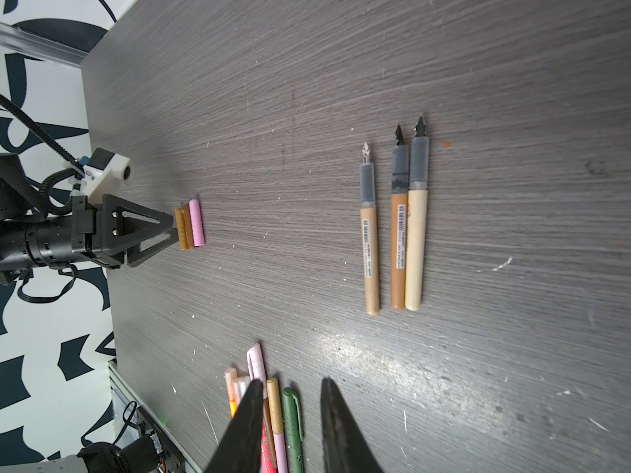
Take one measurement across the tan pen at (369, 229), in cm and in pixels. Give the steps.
Physical span ~ 12.7 cm
Opposite edges: (366, 143), (372, 315)
Span in pixels = sqrt((372 - 366)**2 + (315 - 143)**2) = 172 px
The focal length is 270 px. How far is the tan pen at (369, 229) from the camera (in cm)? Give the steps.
Distance = focal length * physical span / span in pixels = 270 * 12.7 / 172 = 19.9 cm
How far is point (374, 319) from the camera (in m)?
0.219
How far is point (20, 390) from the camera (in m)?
0.620
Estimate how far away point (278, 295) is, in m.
0.288
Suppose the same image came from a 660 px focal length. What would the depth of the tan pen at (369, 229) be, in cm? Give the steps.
Distance = focal length * physical span / span in pixels = 660 * 12.7 / 172 = 48.7 cm
